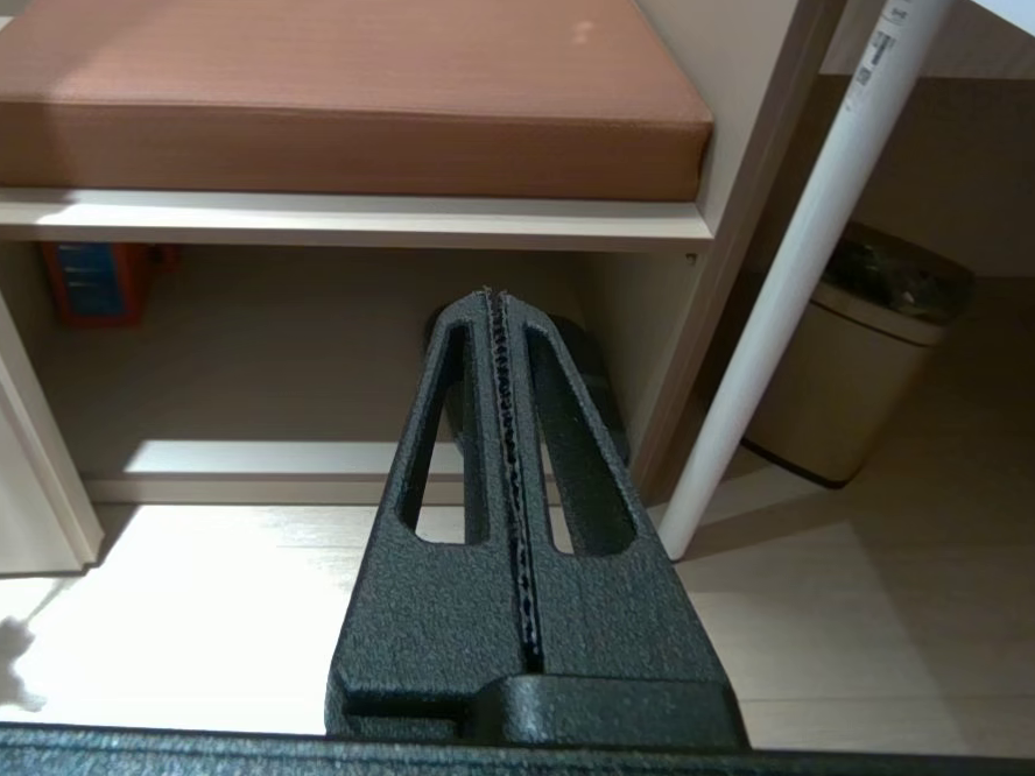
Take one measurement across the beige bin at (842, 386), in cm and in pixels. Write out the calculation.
Real size ≈ 32.4 cm
Opposite edges: (797, 473), (916, 247)
Size in the image = √((916 - 797)² + (473 - 247)²) = 255 px
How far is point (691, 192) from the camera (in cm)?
71.8
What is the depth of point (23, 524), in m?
0.798
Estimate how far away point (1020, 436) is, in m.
1.081
